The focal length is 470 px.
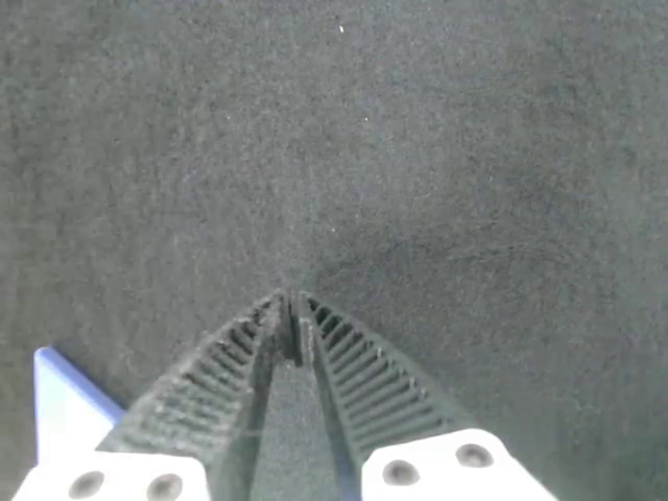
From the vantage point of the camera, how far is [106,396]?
139mm

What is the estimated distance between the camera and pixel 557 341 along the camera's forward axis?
0.146m

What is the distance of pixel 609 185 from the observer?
5.82 inches

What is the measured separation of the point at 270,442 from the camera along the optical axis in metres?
0.142

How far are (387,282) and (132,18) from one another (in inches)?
4.31

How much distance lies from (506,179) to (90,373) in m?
0.137

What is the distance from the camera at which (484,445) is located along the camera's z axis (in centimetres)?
7.8

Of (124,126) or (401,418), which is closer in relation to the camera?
(401,418)

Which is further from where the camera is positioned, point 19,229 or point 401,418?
point 19,229

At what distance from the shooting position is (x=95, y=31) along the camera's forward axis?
141 millimetres

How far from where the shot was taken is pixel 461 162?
146 mm

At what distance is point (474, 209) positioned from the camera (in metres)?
0.146

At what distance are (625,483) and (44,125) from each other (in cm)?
20.7

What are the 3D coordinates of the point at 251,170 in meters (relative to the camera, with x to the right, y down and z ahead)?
(-0.023, -0.022, 0.142)

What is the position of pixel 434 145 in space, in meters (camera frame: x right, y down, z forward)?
(0.033, -0.030, 0.145)

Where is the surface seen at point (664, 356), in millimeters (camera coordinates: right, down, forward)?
(105, 35, 148)

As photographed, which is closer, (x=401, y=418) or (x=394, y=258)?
(x=401, y=418)

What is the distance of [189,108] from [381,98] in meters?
0.058

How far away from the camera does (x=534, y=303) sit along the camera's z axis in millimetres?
146

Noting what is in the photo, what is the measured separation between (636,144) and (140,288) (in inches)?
6.21
